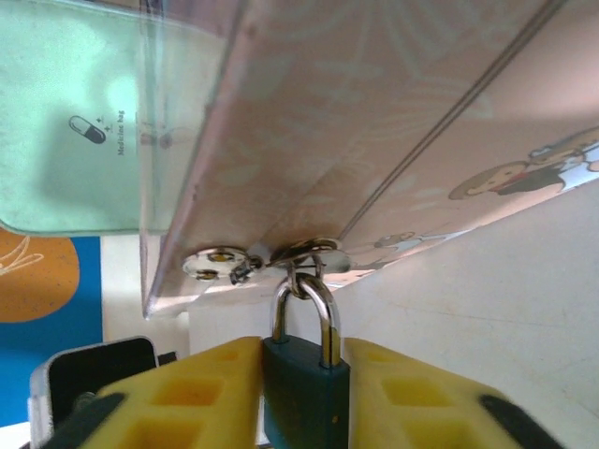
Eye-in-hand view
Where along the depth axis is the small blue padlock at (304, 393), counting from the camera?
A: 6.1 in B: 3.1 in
B
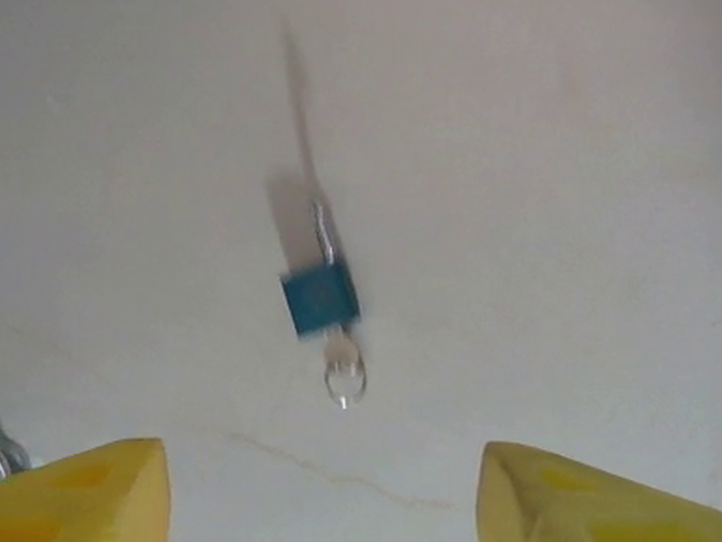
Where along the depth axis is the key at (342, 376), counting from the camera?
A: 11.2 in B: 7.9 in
A
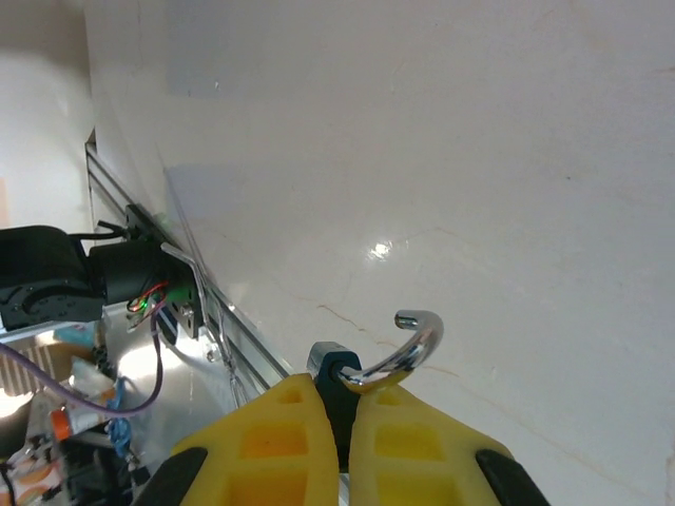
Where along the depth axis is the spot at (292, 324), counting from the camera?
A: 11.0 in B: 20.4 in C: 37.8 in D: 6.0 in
A
